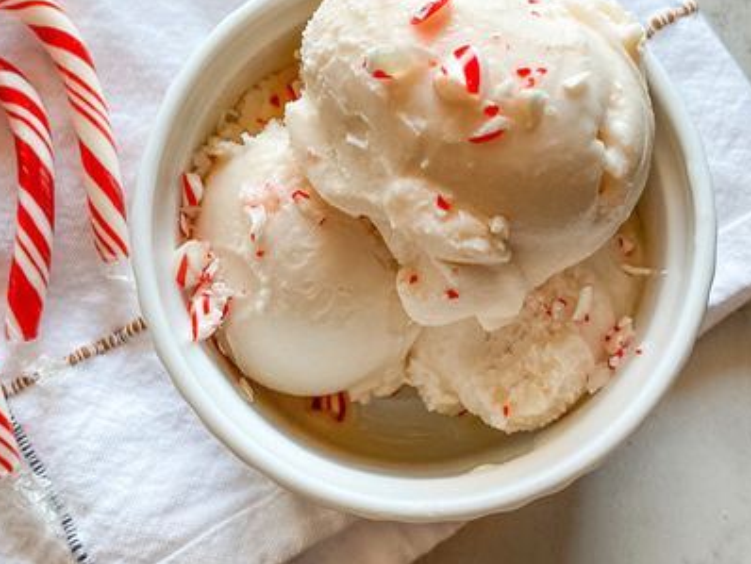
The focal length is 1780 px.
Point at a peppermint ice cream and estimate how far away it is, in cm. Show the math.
Position in the image: (431, 195)
Endpoints: (246, 376), (623, 10)
Size in pixels = sqrt((623 - 246)**2 + (376 - 10)**2) = 525 px
Physical size ~ 9.4 cm
Depth = focal length * physical size / size in pixels = 1780 * 9.4 / 525 = 31.9 cm
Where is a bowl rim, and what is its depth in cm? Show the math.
Position in the image: (380, 483)
Endpoints: (131, 234), (674, 376)
Size in pixels = sqrt((674 - 131)**2 + (376 - 234)**2) = 561 px
Physical size ~ 10.6 cm
Depth = focal length * physical size / size in pixels = 1780 * 10.6 / 561 = 33.6 cm
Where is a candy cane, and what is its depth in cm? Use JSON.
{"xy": [27, 172], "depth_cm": 37.2}
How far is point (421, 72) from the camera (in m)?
0.30
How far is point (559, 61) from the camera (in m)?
0.31
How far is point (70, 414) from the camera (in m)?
0.38
